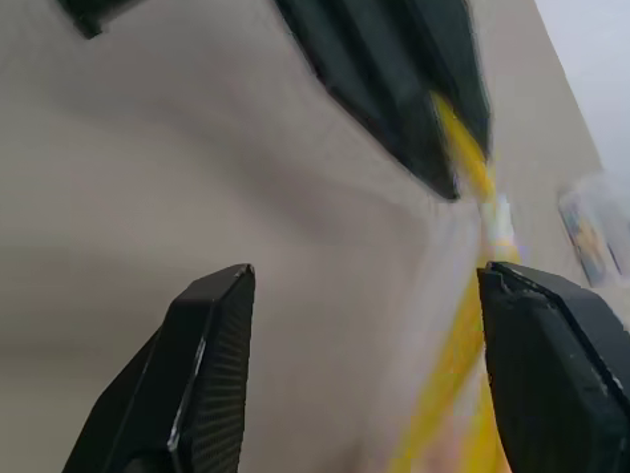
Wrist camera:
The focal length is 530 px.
Operator: From where the camera sits, does point 174,356 lie nearer than point 342,93?
Robot: yes
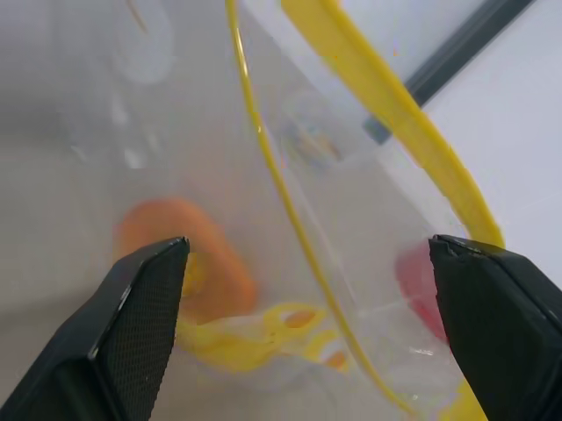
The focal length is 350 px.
Operator: From where the camera sits, does point 330,143 lie nearer than point 113,281?
Robot: no
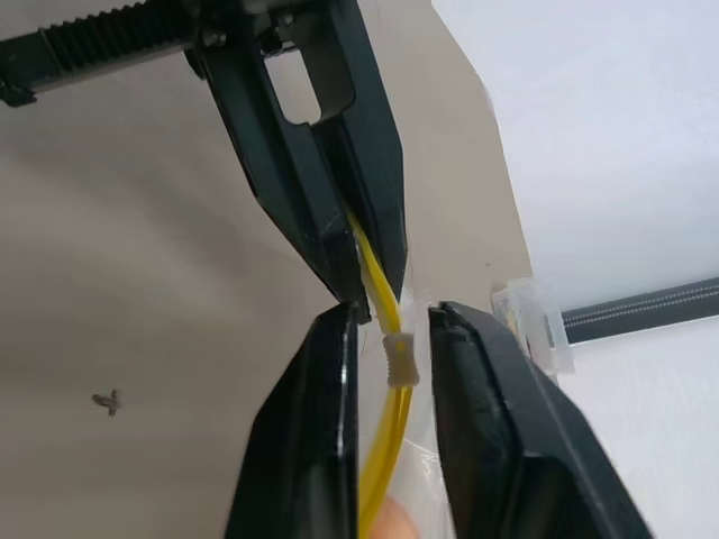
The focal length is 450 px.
Operator: From where the camera sits, does point 307,48 lie nearer than point 708,113?
Robot: yes
